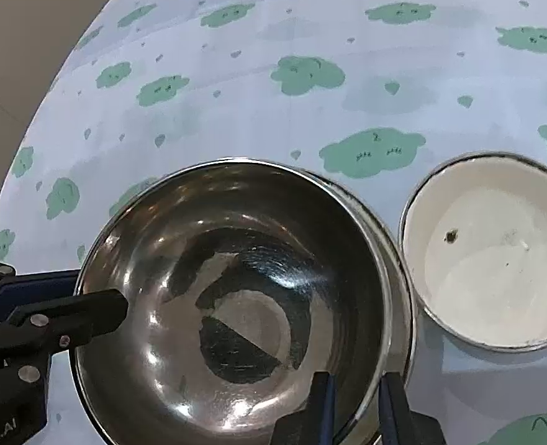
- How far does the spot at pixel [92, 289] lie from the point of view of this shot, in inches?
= 6.0
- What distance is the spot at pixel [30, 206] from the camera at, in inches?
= 14.9
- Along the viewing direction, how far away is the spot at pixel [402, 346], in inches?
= 4.7
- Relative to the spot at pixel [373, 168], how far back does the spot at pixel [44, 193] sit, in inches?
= 5.0
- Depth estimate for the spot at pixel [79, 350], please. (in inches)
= 5.4
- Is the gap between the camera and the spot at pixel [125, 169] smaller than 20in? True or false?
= true
